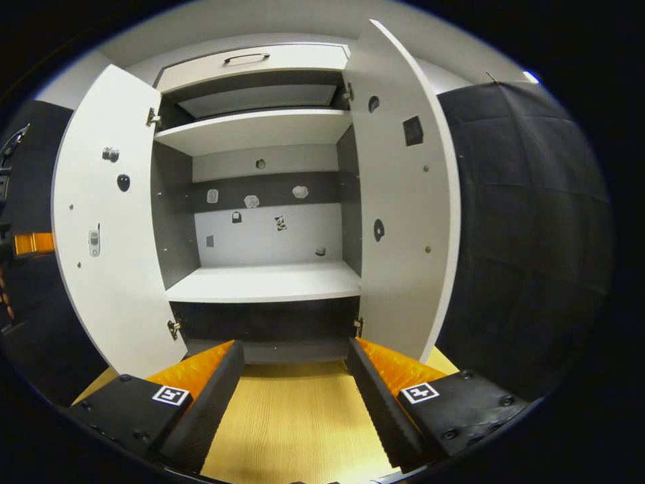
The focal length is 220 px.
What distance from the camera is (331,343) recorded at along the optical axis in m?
0.56

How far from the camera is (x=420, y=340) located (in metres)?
0.23

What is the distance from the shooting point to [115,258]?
0.28 meters

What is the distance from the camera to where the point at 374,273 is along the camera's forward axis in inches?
15.62

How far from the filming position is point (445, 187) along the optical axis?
18.2 centimetres

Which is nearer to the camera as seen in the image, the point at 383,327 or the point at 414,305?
the point at 414,305

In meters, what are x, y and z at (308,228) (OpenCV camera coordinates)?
(-0.047, -0.052, 0.747)

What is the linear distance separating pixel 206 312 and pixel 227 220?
0.39 meters

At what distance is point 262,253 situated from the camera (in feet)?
2.41

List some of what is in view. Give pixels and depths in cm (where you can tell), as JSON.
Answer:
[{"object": "white shoe cabinet", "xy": [266, 283], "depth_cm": 53.1}, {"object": "closed drawer", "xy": [250, 61]}]

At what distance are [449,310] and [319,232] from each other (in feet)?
2.87

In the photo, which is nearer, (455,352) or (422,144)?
(422,144)

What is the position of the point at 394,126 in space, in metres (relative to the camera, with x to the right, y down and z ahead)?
(0.108, -0.185, 0.252)

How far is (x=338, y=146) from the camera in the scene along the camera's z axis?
689 millimetres

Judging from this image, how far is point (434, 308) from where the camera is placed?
0.679 feet

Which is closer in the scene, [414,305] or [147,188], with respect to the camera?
[414,305]

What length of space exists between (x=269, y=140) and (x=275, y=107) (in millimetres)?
225

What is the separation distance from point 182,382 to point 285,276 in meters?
0.52
